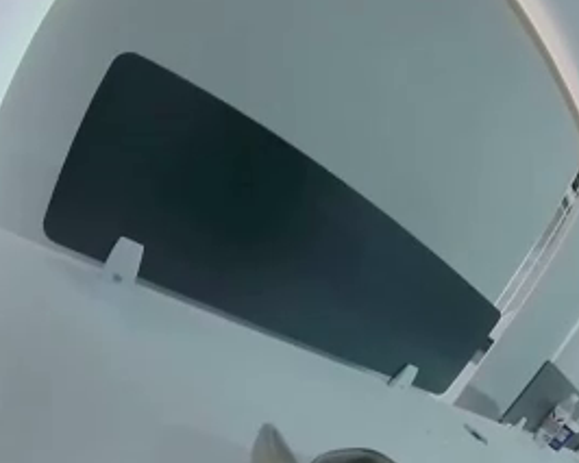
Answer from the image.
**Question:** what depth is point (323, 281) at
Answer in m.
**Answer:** 0.484

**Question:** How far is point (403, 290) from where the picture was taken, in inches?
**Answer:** 20.8

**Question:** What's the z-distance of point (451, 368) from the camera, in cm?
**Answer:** 61.7

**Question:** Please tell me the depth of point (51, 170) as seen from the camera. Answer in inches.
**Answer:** 19.3

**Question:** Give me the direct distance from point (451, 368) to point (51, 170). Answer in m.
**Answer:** 0.843

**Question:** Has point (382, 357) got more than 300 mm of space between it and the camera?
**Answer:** Yes

